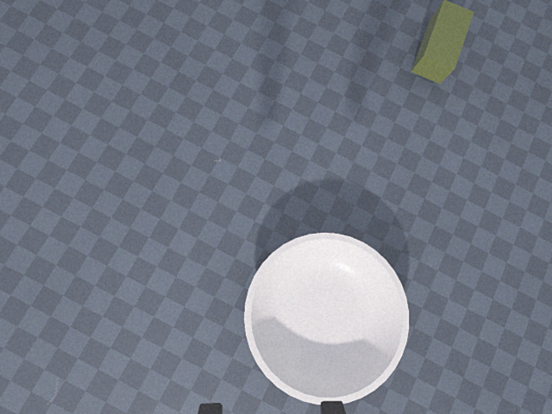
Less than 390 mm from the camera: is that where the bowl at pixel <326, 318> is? Yes.
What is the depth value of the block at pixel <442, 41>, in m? The block at pixel <442, 41> is at a depth of 0.235 m.
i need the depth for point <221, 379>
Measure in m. In camera coordinates, point <221, 379> has a depth of 0.207 m.
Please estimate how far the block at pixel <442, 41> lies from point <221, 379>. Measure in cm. The 3D distance between the block at pixel <442, 41> and point <221, 379> comes to 21.1 cm.
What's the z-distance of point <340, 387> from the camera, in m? Point <340, 387> is at a depth of 0.198 m.
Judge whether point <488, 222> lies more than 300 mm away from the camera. No.
